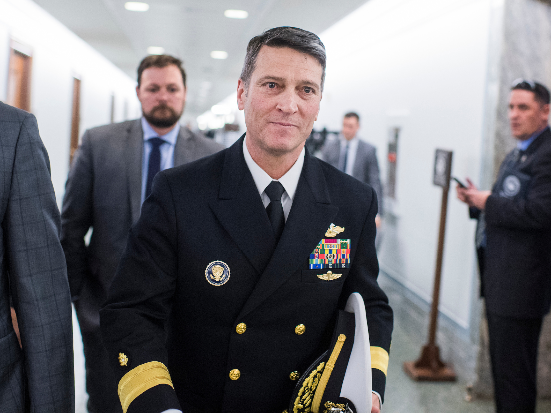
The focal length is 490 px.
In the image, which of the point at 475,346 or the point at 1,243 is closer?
the point at 1,243

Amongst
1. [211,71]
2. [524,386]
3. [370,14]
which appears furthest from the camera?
[211,71]

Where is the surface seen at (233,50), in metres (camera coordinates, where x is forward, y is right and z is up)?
(9.75, -0.83, 3.07)

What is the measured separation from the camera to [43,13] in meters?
7.10

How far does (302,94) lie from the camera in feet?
4.18

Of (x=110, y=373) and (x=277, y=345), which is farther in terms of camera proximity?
(x=110, y=373)

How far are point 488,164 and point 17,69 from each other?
6.18m

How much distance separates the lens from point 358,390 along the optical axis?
1.14 metres

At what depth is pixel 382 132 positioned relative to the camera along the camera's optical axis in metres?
6.10

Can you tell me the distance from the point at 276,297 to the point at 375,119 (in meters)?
5.48

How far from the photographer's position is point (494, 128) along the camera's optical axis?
10.5ft

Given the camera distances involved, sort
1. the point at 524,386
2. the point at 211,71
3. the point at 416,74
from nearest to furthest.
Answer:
the point at 524,386, the point at 416,74, the point at 211,71

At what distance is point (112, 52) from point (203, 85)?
7.76 meters

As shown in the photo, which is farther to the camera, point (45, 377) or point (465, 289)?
point (465, 289)

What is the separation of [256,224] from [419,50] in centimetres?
441

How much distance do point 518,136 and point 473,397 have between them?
1.76 m

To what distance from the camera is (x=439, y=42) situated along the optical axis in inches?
181

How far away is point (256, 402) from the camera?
4.15 ft

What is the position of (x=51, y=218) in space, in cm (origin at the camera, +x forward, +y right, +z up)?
(123, -55, -3)

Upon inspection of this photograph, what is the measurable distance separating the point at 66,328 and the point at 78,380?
8.28 ft

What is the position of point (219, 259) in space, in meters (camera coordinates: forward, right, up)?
(1.23, -0.14, -0.13)

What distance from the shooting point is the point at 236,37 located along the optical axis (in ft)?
27.5

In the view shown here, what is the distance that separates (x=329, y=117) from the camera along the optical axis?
9.03 metres
